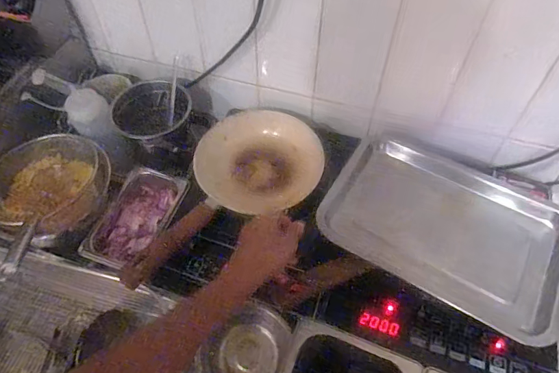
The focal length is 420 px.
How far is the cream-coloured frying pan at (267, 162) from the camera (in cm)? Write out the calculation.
Edges: (192, 162), (325, 162)
Actual span ~ 22.2 cm
Span in the image = 325 - 192 = 133 px
Distance = focal length * actual span / span in the image = 420 * 22.2 / 133 = 70.1 cm
